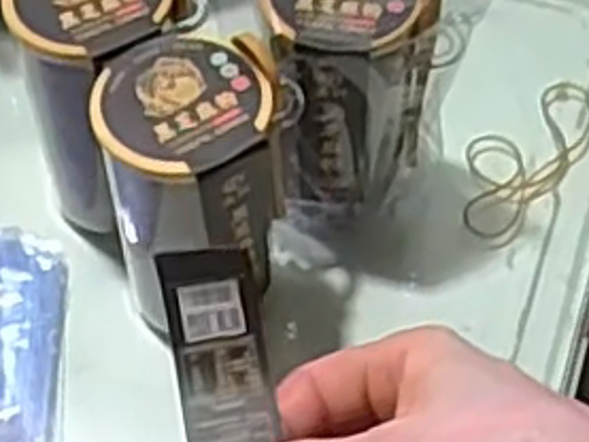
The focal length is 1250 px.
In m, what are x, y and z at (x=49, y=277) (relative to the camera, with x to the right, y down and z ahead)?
(-0.110, 0.025, 0.565)

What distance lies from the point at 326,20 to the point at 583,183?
0.184 m

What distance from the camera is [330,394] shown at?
410 mm

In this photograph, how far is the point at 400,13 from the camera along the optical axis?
493 mm

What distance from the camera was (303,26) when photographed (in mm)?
487

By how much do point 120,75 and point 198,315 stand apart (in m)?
0.113

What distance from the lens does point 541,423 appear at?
1.160 feet

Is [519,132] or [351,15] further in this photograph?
[519,132]

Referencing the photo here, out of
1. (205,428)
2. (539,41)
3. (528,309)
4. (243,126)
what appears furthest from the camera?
(539,41)

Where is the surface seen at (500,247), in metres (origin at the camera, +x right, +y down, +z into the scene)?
(0.097, 0.012, 0.587)

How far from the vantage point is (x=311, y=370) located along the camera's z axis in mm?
414

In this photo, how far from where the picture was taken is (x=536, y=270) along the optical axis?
58.3 cm

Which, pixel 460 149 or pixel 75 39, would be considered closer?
pixel 75 39

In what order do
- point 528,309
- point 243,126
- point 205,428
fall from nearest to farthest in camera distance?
1. point 205,428
2. point 243,126
3. point 528,309

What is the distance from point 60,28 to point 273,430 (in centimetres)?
18.5

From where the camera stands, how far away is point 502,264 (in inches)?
22.93

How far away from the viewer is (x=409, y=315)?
57.0cm

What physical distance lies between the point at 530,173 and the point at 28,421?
263 mm

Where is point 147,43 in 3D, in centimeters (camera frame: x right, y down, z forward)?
(-5.6, -6.8, 48.1)

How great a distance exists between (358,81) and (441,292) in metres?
0.124

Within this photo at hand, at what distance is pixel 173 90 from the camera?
1.535 ft

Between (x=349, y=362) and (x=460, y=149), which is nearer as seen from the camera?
(x=349, y=362)

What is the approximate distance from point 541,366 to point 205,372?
0.200 meters
